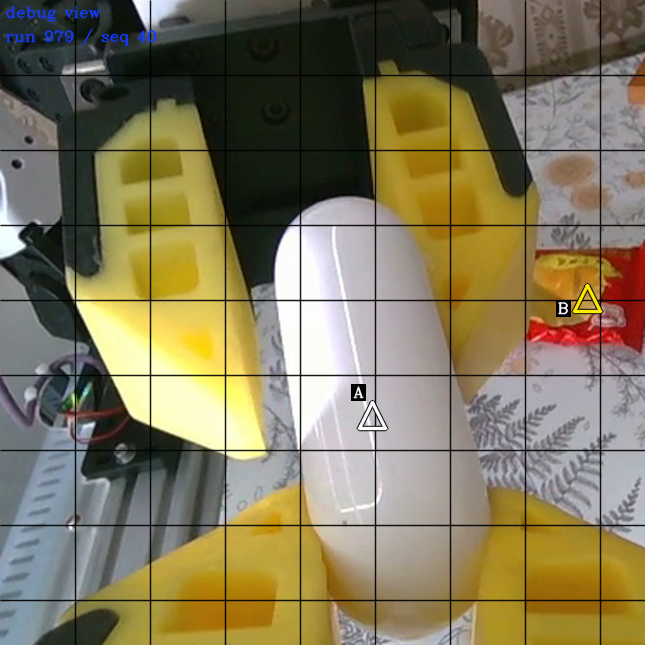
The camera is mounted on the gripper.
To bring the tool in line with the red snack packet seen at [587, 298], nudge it right.
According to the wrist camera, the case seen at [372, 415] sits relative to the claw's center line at 0.9 in up.
